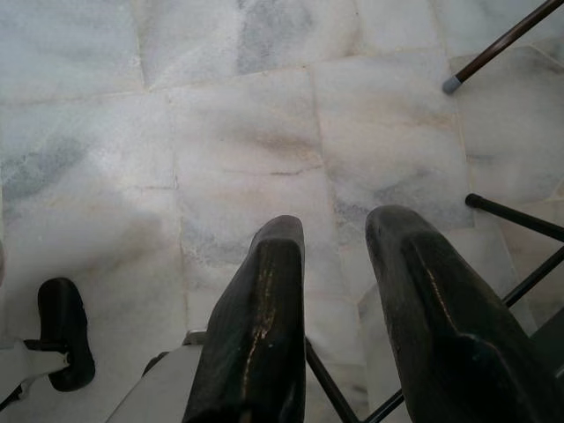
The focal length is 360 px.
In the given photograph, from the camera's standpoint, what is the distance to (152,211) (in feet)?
2.17

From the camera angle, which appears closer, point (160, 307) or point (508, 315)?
point (508, 315)

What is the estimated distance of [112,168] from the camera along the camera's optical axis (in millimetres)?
666

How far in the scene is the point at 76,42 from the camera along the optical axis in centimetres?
68.8

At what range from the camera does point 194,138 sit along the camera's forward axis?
2.229 ft

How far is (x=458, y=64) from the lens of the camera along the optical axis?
2.389ft

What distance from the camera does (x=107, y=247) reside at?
2.143ft

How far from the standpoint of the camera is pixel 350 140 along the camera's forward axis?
69.8 cm

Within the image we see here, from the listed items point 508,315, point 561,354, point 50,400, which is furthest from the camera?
point 50,400

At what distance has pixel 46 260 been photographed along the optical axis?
0.65 metres

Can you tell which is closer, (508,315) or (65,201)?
(508,315)

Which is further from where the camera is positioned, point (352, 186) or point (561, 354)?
point (352, 186)

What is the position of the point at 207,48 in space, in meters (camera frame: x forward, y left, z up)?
(0.698, 0.144, 0.310)

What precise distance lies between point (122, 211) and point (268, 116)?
0.33 metres

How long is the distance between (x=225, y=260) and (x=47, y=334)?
32.0 cm

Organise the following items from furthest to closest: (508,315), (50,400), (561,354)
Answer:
1. (50,400)
2. (561,354)
3. (508,315)

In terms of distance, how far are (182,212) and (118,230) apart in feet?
0.40

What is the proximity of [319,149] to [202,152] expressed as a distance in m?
0.22

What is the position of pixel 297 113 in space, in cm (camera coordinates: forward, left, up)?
(69.6, -3.1, 18.1)

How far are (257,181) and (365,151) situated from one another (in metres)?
0.22

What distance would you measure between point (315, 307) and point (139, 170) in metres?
0.42

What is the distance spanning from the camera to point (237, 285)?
69 millimetres

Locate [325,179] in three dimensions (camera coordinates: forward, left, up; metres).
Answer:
(0.689, -0.085, 0.052)
